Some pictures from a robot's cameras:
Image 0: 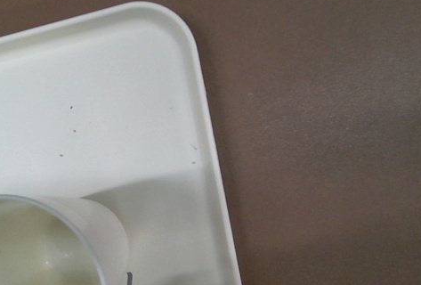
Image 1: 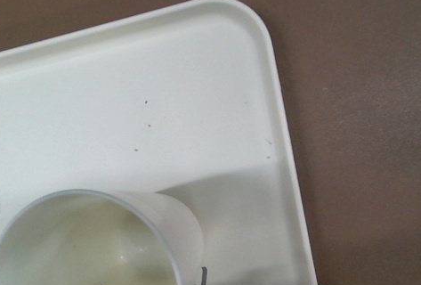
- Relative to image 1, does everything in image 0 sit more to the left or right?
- left
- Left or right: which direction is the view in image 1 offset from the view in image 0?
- left
